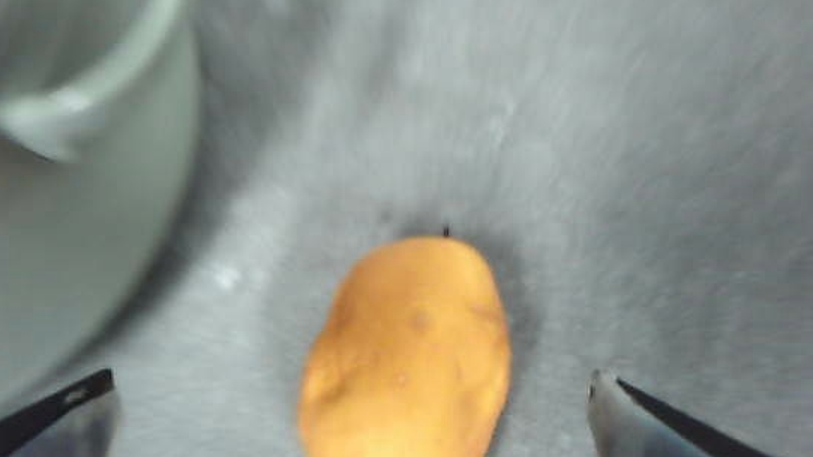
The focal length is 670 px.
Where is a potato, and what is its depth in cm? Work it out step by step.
Location: (407, 370)
Edge pixels: (308, 358), (495, 423)
Size in pixels = √((495 - 308)² + (423 - 358)²) = 198 px
Physical size ≈ 6.0 cm
Depth = focal length · physical size / size in pixels = 670 · 6.0 / 198 = 20.3 cm
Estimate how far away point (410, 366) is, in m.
0.195
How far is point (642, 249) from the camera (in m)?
0.250
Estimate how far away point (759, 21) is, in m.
0.266
